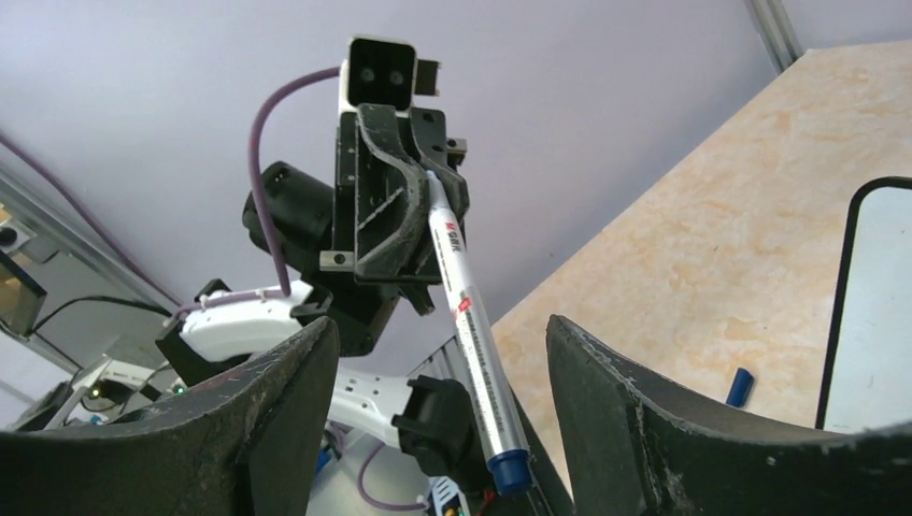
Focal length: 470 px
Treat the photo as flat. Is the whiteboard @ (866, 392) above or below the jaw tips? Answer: Below.
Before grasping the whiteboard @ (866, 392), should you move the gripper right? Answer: Yes.
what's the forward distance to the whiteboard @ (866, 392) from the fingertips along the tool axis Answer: Around 4.3 cm.
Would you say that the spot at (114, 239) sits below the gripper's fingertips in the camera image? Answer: No.
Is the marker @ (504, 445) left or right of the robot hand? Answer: Right.
